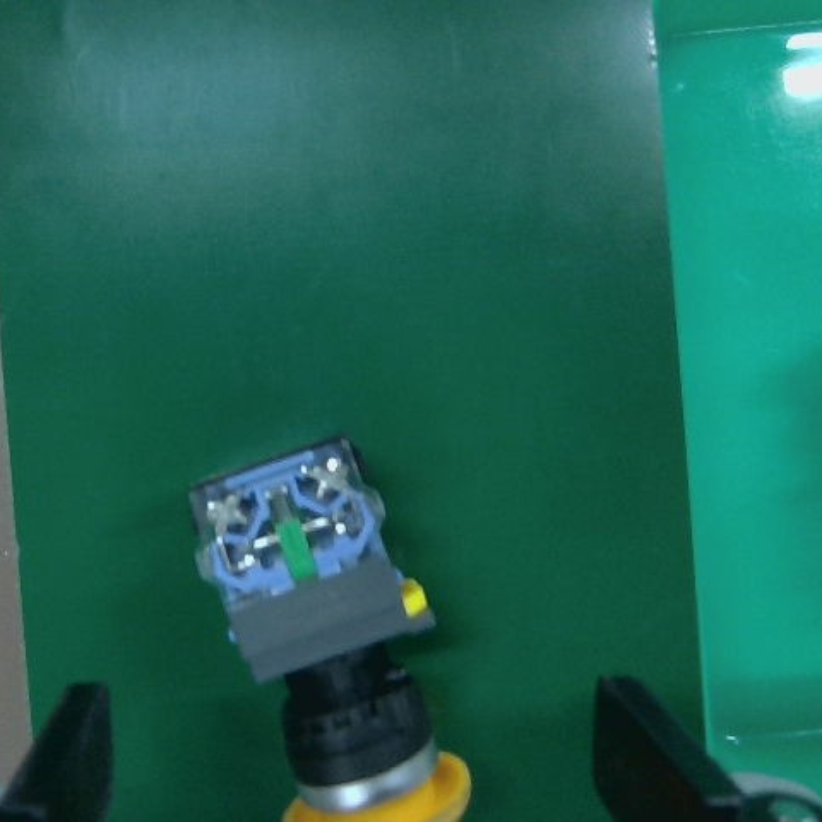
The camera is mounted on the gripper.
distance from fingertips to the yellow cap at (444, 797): 1 inch
